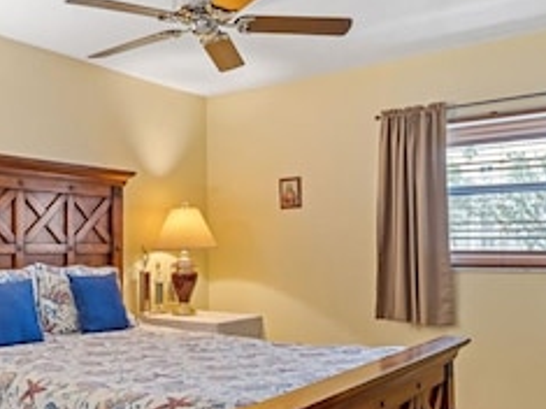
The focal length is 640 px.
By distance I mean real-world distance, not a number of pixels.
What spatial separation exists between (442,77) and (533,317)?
1729 mm

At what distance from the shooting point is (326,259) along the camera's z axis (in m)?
5.12

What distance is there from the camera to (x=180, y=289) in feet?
16.4

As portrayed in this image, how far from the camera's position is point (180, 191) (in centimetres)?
548

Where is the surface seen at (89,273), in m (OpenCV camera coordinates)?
(-1.21, 0.45, 4.07)

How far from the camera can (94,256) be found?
179 inches

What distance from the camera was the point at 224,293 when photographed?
562 cm

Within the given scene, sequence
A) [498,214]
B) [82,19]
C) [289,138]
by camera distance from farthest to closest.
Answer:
[289,138] > [498,214] > [82,19]

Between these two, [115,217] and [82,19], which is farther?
[115,217]

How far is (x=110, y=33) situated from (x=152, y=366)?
2276mm

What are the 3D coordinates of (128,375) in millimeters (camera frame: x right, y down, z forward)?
(-611, 720, 2601)

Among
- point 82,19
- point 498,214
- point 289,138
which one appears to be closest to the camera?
point 82,19

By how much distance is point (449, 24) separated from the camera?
4202mm

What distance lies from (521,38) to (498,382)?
2.25 meters

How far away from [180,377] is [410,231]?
2.51 metres

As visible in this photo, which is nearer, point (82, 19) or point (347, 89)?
point (82, 19)

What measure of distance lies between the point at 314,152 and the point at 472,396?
2138mm

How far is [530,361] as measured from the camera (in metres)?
4.31

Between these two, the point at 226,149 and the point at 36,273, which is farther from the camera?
the point at 226,149

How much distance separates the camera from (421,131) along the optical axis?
4.67 metres

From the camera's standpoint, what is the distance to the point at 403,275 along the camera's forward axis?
4.64 m

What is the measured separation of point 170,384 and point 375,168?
2921 mm

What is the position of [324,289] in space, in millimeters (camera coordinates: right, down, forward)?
(377, 682, 5112)
